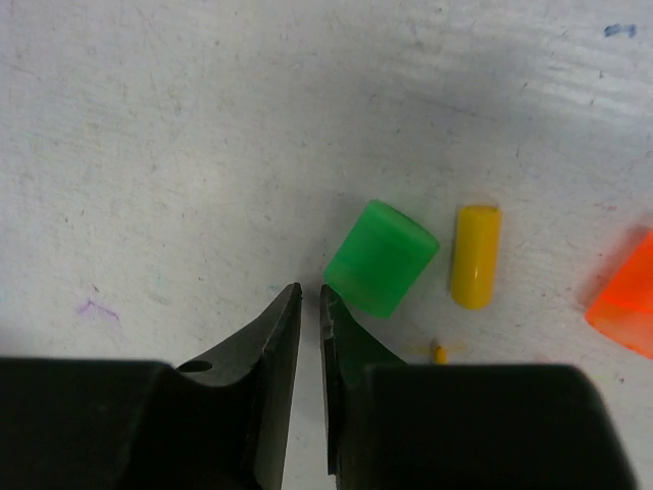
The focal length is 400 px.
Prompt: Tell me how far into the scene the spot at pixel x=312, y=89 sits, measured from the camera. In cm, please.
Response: approximately 12.7 cm

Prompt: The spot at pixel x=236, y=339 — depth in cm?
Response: approximately 9.4 cm

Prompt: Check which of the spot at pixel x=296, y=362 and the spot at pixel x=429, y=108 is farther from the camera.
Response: the spot at pixel x=296, y=362

